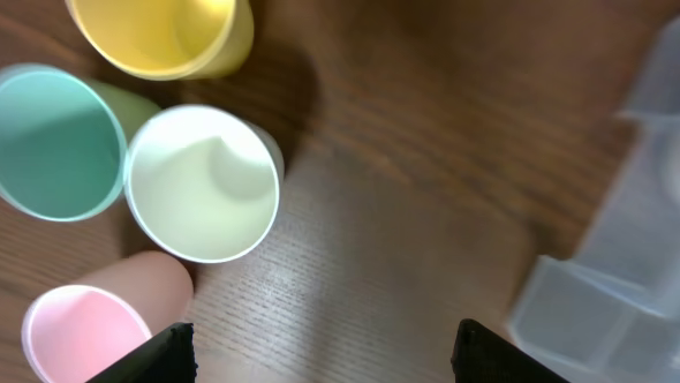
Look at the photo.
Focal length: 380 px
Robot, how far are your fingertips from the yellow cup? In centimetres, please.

22.1

